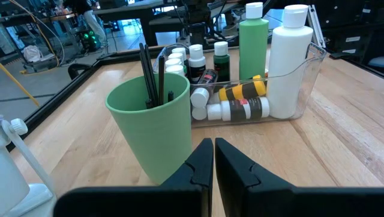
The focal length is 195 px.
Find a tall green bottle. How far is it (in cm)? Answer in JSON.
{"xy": [253, 37], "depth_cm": 34.7}
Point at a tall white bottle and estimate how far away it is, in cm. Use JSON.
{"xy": [290, 57], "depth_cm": 26.5}
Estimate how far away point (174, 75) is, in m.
0.22
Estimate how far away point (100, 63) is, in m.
0.70
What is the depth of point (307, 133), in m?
0.29
